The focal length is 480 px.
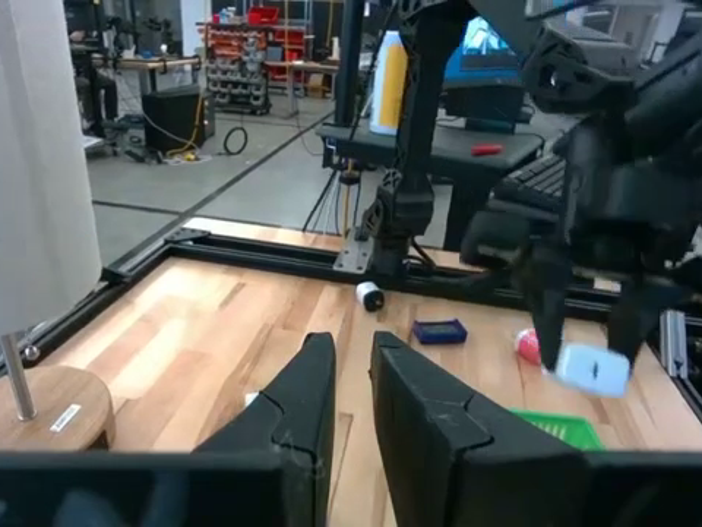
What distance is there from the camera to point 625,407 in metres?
0.544

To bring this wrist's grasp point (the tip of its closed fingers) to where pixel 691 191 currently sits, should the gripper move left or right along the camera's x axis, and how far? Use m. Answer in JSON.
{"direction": "right", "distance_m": 0.203}

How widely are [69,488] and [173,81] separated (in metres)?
5.263

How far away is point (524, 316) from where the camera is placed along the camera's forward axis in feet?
2.301

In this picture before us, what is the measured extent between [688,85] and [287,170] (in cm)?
413.1

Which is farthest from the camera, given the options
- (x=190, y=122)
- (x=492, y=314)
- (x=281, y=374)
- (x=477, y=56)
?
(x=190, y=122)

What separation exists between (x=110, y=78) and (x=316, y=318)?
182.55 inches

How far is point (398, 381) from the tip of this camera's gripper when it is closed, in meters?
0.028

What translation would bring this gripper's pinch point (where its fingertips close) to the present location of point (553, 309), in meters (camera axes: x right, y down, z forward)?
(0.137, 0.012, 0.226)

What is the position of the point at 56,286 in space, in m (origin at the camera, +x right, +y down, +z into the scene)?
(-0.201, 0.015, 0.305)

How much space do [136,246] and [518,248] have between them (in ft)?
8.855

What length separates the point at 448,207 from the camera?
104.2 cm

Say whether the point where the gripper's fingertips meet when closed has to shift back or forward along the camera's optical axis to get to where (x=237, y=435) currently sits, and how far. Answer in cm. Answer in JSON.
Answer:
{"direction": "back", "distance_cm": 5.0}

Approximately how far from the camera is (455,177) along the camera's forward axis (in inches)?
38.17

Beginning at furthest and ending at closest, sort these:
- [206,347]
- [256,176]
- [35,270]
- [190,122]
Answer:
[190,122], [256,176], [206,347], [35,270]

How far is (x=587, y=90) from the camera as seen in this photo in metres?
0.368

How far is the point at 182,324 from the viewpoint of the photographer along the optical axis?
0.603m

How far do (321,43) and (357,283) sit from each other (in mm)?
4926

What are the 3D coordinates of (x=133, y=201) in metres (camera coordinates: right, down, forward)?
(-1.584, -0.453, 3.324)

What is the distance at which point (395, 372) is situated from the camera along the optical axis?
0.084m

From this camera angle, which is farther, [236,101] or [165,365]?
[236,101]

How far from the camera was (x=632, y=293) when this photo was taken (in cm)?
34.5

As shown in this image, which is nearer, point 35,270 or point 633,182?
point 35,270

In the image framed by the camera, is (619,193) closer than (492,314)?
Yes

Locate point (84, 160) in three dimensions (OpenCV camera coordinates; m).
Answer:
(-0.192, -0.074, 0.324)

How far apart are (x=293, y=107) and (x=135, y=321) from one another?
543.9 centimetres

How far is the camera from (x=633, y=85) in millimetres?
356
